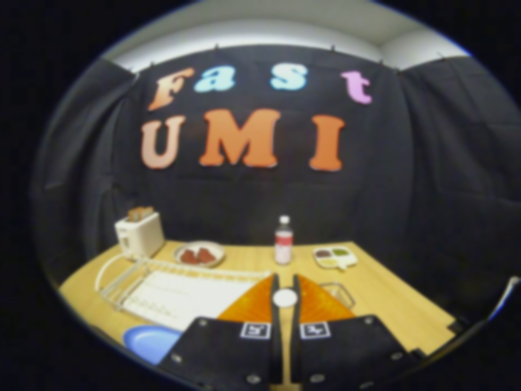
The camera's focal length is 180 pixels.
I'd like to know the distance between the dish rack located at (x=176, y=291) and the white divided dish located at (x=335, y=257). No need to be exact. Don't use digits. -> fifty-four centimetres
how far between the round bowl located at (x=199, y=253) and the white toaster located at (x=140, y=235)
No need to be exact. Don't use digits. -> twenty-four centimetres
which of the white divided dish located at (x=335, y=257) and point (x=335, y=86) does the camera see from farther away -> point (x=335, y=86)
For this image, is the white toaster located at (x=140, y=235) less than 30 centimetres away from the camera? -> no
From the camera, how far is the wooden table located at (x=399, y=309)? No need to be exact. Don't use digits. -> twenty-four centimetres
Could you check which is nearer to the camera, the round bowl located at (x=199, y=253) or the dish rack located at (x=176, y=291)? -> the dish rack
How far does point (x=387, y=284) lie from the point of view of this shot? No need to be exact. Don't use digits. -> thirty-six centimetres
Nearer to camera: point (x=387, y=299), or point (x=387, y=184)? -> point (x=387, y=299)
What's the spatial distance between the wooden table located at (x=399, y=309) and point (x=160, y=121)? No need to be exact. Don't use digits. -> one hundred twenty-seven centimetres
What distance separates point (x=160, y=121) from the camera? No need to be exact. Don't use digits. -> seventy-five centimetres
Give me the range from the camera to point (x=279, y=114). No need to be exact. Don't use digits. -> seventy-four centimetres
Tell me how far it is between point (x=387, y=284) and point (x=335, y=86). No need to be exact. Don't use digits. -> one hundred four centimetres
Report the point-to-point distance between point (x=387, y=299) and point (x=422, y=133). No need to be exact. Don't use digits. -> ninety-seven centimetres
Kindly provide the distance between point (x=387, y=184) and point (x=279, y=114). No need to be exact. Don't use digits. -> sixty-six centimetres
